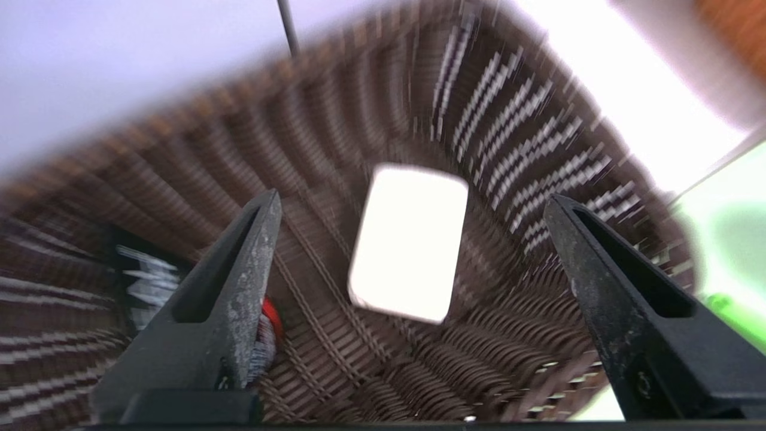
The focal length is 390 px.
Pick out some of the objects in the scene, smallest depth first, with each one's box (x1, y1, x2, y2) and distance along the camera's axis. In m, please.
white rectangular box: [348, 163, 468, 323]; 0.224 m
brown wicker basket: [0, 0, 692, 429]; 0.237 m

